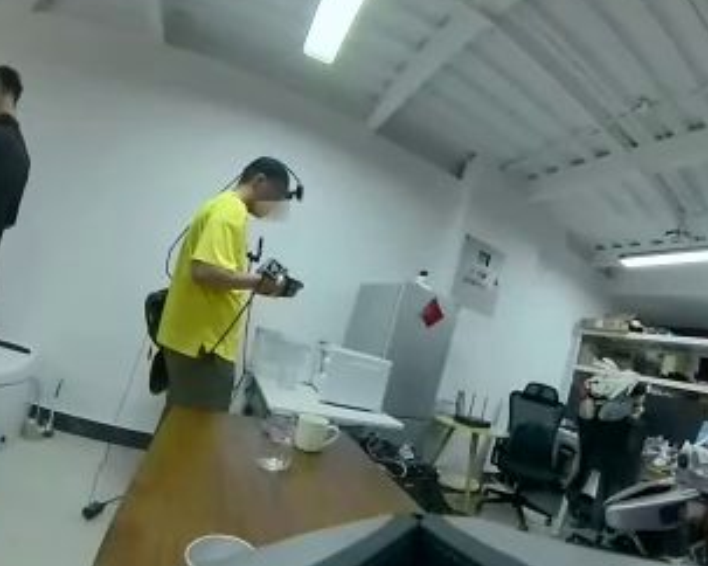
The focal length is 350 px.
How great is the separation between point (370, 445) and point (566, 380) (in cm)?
265.1

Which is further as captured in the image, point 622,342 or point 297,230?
point 622,342

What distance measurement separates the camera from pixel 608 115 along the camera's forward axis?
1895mm

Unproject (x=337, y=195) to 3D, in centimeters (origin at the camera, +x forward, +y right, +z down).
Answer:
(266.6, -12.9, -65.9)

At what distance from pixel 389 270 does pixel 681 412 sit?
2.586 m

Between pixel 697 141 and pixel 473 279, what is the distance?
1.921m

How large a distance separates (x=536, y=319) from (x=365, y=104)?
2494 mm

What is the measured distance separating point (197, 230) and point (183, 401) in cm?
68.2

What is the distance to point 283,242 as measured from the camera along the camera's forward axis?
250.2 cm

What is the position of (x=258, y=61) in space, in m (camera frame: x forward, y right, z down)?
(2.572, -0.769, -1.708)

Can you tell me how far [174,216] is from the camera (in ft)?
7.545

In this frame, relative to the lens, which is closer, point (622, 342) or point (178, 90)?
point (178, 90)

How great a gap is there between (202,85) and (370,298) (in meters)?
1.982

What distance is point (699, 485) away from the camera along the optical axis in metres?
0.205

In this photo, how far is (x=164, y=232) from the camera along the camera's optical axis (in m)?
2.271

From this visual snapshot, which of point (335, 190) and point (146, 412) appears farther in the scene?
point (335, 190)

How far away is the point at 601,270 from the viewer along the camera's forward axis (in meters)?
3.630

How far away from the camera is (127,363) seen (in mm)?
2117

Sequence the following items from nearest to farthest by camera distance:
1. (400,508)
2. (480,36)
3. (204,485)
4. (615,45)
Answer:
1. (204,485)
2. (400,508)
3. (615,45)
4. (480,36)

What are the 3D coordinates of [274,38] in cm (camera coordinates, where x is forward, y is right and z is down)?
(235.8, -60.9, -176.1)

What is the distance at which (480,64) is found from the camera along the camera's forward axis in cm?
202.9

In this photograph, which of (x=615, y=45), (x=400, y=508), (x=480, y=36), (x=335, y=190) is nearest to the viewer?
(x=400, y=508)

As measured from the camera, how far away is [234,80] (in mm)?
2506
